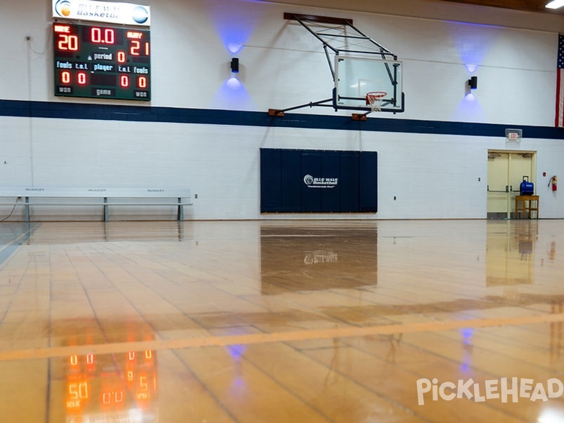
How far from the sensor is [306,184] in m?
13.3

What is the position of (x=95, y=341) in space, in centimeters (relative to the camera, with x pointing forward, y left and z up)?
(140, 51, -35)

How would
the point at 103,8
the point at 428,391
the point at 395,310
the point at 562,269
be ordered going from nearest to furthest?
the point at 428,391 → the point at 395,310 → the point at 562,269 → the point at 103,8

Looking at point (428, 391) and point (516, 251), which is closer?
point (428, 391)

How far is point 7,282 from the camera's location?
8.12 feet

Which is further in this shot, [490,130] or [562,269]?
[490,130]

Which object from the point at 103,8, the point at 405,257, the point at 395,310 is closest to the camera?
the point at 395,310

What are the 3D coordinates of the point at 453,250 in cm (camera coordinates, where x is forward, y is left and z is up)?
(418, -141, -32)

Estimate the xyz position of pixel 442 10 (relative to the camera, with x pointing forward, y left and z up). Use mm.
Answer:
(13999, -4406, 5518)

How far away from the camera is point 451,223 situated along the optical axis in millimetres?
11093

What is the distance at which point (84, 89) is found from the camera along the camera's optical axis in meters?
11.5

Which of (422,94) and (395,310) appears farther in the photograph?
(422,94)

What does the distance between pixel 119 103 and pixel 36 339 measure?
37.0 feet

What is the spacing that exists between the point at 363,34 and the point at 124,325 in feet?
42.5

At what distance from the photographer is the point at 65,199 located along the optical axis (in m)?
11.7

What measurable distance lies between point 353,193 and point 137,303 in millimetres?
11926

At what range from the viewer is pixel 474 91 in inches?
565

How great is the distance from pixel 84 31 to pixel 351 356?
11895 mm

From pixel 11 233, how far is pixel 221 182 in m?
6.26

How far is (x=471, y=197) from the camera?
1441cm

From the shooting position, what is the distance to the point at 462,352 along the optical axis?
1.26 m

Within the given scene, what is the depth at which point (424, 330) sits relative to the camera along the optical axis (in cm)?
148

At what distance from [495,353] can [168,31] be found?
1232 cm
